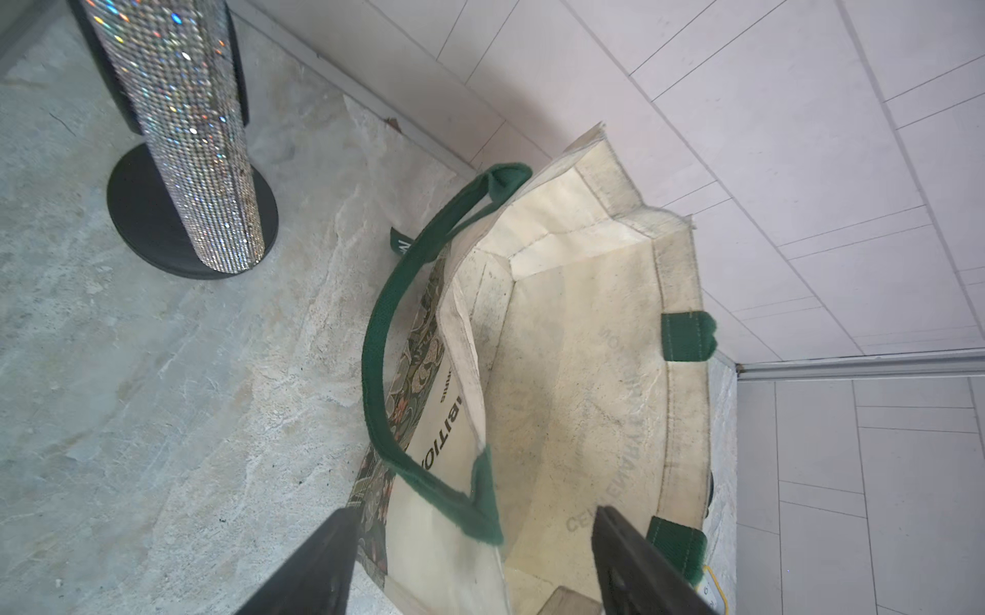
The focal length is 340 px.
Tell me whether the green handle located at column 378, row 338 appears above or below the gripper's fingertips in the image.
above

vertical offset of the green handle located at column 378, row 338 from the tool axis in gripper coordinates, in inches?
down 1.6 inches

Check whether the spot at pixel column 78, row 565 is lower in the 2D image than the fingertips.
yes

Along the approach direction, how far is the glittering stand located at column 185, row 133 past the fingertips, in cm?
roughly 8.9 centimetres

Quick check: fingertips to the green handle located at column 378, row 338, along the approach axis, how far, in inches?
roughly 6.3 inches

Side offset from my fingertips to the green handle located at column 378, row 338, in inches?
left 3.0 inches

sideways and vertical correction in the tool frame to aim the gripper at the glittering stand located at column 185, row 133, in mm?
left 116 millimetres, up 88 millimetres

